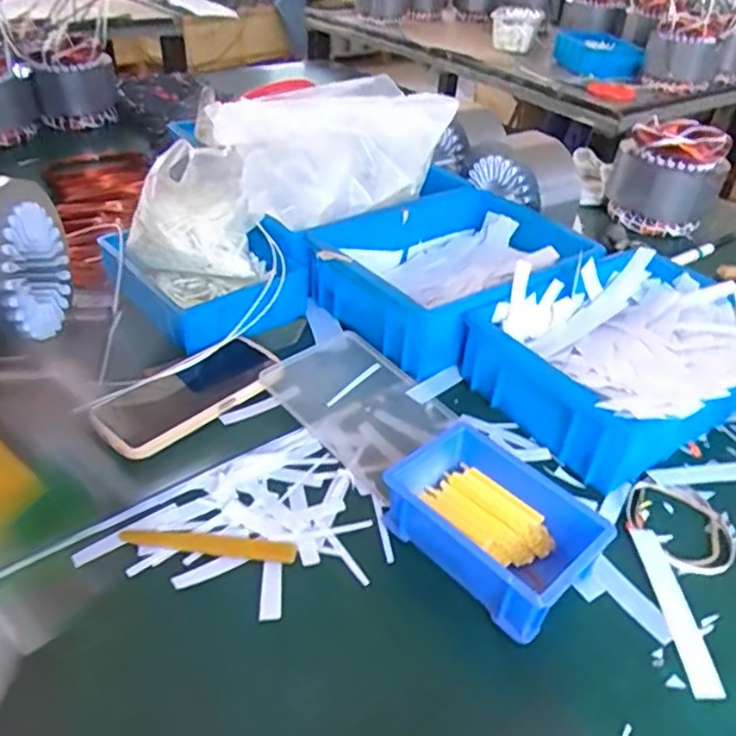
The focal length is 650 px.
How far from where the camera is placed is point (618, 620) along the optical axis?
0.463 metres

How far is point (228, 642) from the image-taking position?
1.404ft

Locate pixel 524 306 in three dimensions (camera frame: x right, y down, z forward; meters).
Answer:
(0.155, -0.061, 0.648)

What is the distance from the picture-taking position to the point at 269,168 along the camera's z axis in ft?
2.228

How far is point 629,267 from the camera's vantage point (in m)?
0.721

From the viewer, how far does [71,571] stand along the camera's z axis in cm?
47.4

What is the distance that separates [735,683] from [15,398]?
0.615m

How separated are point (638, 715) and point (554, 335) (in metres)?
0.357

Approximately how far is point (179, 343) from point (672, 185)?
0.735 metres

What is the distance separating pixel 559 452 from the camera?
1.906ft

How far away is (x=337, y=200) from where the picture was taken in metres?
0.734

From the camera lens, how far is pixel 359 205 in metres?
0.745

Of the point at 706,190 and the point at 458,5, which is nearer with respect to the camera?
the point at 706,190

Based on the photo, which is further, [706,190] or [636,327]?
[706,190]

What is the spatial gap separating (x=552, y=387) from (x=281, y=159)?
359 millimetres

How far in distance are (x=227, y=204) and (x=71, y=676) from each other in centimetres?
47.1

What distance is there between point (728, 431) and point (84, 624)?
591 millimetres

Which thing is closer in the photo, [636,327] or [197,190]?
[636,327]

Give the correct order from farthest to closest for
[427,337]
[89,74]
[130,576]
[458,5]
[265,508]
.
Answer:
[458,5] → [89,74] → [427,337] → [265,508] → [130,576]

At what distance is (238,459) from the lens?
55.0 cm

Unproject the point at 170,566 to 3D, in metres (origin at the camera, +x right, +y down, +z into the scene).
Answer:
(-0.144, 0.145, 0.474)

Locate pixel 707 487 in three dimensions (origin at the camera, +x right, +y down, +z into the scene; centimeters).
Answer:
(29.7, 10.4, 57.0)

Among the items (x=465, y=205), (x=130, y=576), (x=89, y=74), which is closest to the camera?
(x=130, y=576)
